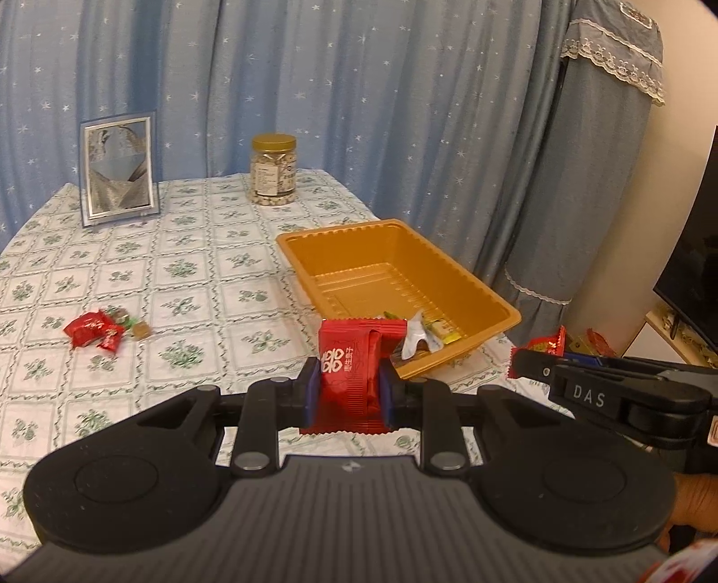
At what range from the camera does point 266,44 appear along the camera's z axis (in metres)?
0.723

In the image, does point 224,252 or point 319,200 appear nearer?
point 224,252

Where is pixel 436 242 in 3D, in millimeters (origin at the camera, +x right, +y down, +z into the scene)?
(382, -185, 1451)

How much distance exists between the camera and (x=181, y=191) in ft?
2.343

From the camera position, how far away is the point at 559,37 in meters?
0.846

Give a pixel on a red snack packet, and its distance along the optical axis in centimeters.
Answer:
(352, 372), 13.9 centimeters

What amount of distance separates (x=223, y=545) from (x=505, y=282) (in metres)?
1.514

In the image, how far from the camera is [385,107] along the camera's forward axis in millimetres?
977

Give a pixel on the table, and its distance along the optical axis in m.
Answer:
(202, 251), 0.508 m

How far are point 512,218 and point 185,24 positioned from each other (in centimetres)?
136.5

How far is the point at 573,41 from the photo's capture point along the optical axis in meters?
0.779

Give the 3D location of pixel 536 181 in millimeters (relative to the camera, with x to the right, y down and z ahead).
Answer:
(756, -417, 1170)

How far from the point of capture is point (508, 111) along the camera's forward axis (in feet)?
3.522

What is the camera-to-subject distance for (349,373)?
0.139 m

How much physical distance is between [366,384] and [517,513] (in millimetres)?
96

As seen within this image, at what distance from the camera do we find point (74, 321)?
304 mm

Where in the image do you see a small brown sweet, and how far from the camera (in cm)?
[142, 330], 34.1 cm

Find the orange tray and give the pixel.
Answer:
(471, 283)

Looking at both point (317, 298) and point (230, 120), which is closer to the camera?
point (317, 298)

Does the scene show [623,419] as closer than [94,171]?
Yes

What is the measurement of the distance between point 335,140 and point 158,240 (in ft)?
2.198
